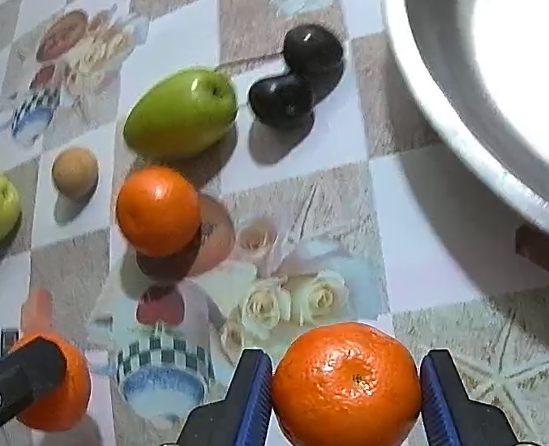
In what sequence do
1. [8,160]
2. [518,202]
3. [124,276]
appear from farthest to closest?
1. [8,160]
2. [124,276]
3. [518,202]

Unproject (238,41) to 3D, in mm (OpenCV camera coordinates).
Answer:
(-20, -91, 239)

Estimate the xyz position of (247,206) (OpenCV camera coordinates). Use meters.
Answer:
(-0.011, -0.007, 0.210)

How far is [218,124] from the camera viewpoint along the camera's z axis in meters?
0.205

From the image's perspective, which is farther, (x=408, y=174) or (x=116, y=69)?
(x=116, y=69)

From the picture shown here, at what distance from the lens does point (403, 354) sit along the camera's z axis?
114 millimetres

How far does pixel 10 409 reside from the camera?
136 millimetres

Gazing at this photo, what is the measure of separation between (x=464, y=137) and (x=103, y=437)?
0.661 ft

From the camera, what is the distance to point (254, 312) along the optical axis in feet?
0.642

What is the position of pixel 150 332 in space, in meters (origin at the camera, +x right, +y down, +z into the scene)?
(-0.056, 0.048, 0.213)

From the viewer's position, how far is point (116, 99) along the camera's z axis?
0.267 m

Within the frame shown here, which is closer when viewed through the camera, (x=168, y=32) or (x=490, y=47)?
(x=490, y=47)

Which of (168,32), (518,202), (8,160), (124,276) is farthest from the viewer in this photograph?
(8,160)

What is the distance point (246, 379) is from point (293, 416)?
0.59 inches

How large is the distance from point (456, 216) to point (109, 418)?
17.7 centimetres

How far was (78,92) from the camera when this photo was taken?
28.5 cm

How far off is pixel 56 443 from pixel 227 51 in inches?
8.60

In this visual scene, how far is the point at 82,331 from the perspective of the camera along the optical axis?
231 mm

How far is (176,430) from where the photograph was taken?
196mm

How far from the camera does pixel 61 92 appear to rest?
11.53 inches

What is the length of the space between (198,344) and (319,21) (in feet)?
0.511

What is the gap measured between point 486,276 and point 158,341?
0.453 ft

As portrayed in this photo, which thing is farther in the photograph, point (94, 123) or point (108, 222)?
point (94, 123)
